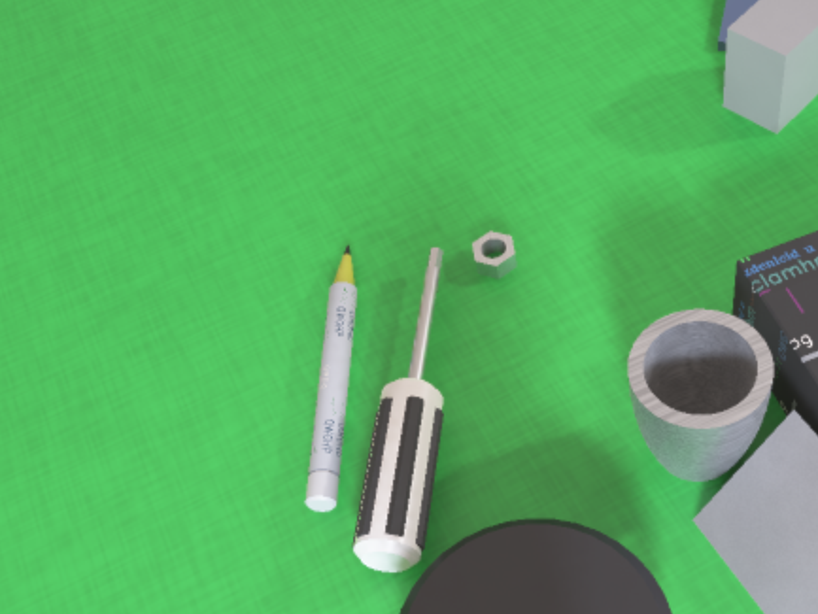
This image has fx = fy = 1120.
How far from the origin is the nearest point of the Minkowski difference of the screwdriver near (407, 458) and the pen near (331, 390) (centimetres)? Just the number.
1
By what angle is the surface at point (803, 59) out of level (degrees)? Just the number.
90
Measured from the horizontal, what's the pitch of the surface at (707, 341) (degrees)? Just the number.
87
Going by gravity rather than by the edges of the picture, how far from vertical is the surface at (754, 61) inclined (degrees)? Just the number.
0
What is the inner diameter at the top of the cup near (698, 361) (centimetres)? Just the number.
4
